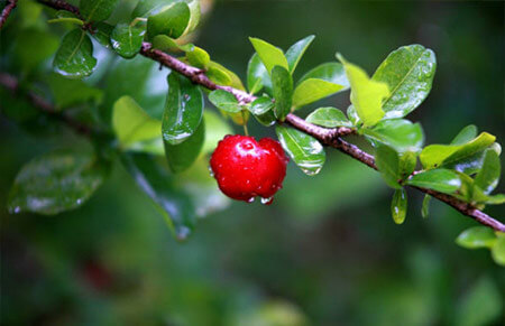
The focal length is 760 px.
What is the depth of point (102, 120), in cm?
22.9
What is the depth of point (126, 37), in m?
0.175
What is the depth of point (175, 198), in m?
0.226
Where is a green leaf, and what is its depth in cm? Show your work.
Location: (56, 183)
Opposite edges: (8, 201), (104, 166)
Span in the image = √((104 − 8)² + (201 − 166)²) = 102 px
Actual span ≈ 2.9 cm
Depth = focal length × actual span ÷ span in the image = 760 × 2.9 ÷ 102 = 21.6 cm
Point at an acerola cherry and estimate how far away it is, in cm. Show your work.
Location: (249, 167)
Opposite edges: (211, 158), (285, 175)
Span in the image = √((285 − 211)² + (175 − 158)²) = 76 px
Actual span ≈ 1.9 cm
Depth = focal length × actual span ÷ span in the image = 760 × 1.9 ÷ 76 = 19.0 cm
